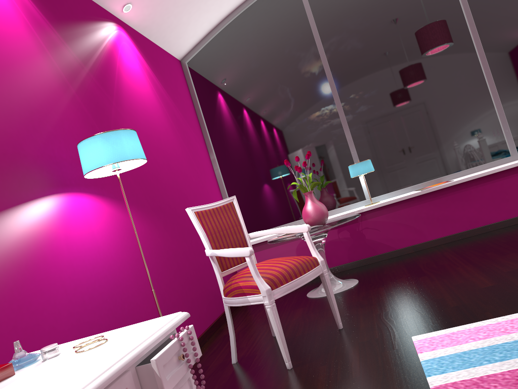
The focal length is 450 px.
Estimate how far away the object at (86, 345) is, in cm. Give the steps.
Edge pixels: (75, 350), (107, 339)
Real size ≈ 7.8 cm
Apparent size = sqrt((107 - 75)^2 + (350 - 339)^2) = 34 px
Distance from the camera = focal length * real size / apparent size = 450 * 7.8 / 34 = 103.2 cm
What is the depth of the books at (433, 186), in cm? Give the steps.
Edge pixels: (415, 191), (450, 180)
Real size ≈ 33.2 cm
Apparent size = sqrt((450 - 415)^2 + (191 - 180)^2) = 37 px
Distance from the camera = focal length * real size / apparent size = 450 * 33.2 / 37 = 403.8 cm
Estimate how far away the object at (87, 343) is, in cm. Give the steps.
Edge pixels: (73, 348), (104, 338)
Real size ≈ 7.7 cm
Apparent size = sqrt((104 - 73)^2 + (348 - 338)^2) = 33 px
Distance from the camera = focal length * real size / apparent size = 450 * 7.7 / 33 = 105.0 cm
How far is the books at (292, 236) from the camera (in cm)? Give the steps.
Edge pixels: (267, 241), (317, 229)
Real size ≈ 39.5 cm
Apparent size = sqrt((317 - 267)^2 + (241 - 229)^2) = 51 px
Distance from the camera = focal length * real size / apparent size = 450 * 39.5 / 51 = 348.5 cm
